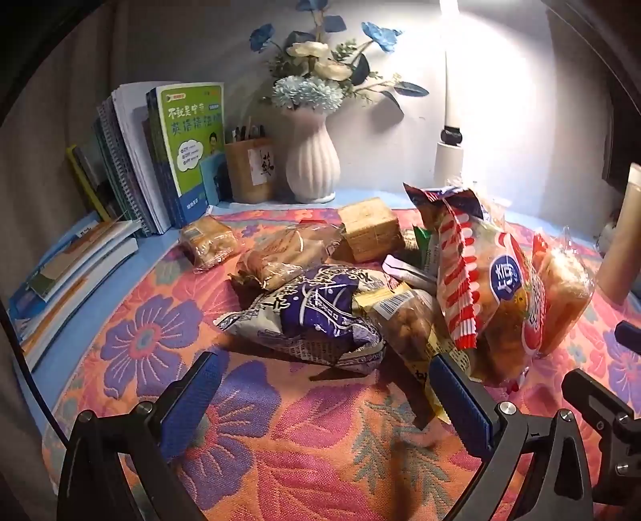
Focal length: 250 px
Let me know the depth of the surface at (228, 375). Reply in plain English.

About 15.3 centimetres from the camera.

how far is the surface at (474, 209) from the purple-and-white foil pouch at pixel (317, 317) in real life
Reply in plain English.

Looks like 13.6 centimetres.

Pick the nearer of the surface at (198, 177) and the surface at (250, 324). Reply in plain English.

The surface at (250, 324), it seems.

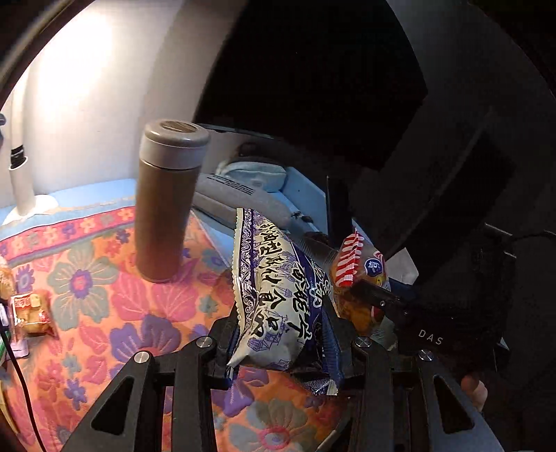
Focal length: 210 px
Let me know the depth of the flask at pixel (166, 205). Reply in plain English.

About 19.1 centimetres from the camera.

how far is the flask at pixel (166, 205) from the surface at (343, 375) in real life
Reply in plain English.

Looks like 20.4 centimetres.

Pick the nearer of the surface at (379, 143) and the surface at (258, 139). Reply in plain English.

The surface at (258, 139), it seems.

